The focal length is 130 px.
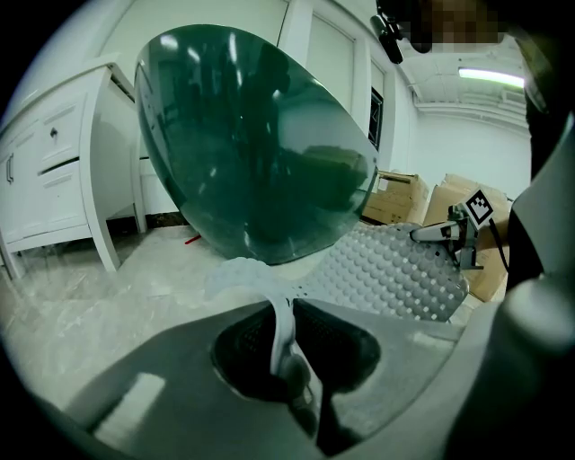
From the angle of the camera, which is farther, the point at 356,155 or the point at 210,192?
the point at 356,155

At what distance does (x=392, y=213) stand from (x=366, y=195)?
58.6cm

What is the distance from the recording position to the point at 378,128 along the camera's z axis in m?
1.546

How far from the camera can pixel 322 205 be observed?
452 millimetres

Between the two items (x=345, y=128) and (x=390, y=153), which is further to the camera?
(x=390, y=153)

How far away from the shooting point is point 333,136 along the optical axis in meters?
0.325

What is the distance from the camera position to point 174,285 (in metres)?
0.326

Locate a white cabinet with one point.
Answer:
(54,171)

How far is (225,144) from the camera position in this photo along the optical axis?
0.713 feet

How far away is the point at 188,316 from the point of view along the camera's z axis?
25.0 centimetres

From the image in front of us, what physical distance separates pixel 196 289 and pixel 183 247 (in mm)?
294

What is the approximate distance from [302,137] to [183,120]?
25.0 centimetres

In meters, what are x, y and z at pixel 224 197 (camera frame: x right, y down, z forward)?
(-0.147, -0.076, 0.288)

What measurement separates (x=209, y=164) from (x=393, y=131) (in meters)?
2.433

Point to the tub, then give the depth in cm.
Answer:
[252,145], 23.1 cm

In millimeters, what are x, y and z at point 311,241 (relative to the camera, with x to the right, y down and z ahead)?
(89, 43, 527)

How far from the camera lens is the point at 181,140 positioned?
7.88 inches

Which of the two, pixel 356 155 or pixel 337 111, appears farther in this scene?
pixel 356 155

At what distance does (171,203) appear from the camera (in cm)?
65.3
